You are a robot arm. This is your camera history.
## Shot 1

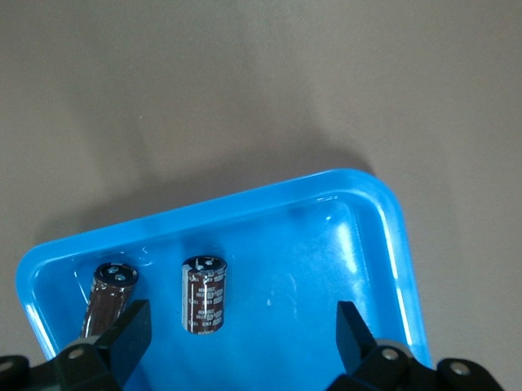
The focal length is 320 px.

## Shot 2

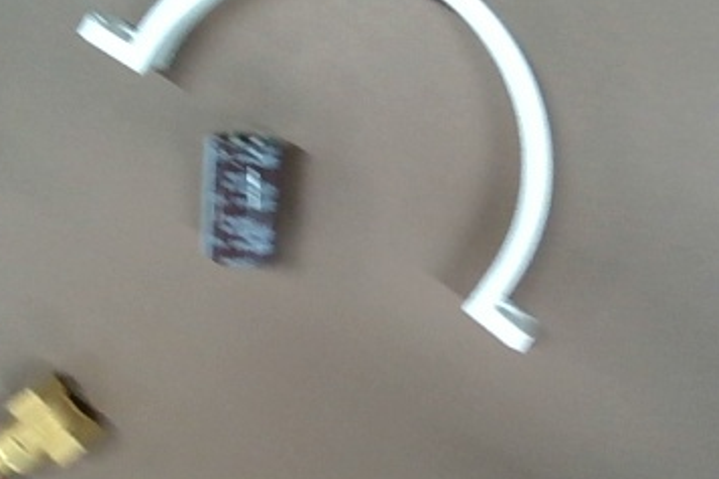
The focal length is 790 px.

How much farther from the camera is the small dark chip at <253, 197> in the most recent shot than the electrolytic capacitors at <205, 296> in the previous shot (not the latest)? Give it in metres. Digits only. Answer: 0.08
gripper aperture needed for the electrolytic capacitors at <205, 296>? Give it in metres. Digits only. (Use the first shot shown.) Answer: 0.03
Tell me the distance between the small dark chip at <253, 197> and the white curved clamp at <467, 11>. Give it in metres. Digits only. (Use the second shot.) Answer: 0.10
